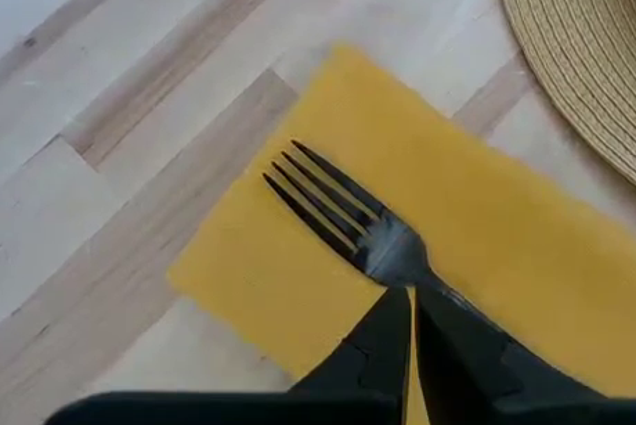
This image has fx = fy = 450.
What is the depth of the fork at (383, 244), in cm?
17.0
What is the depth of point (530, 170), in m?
0.176
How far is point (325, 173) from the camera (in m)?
0.175
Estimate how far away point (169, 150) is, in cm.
17.9
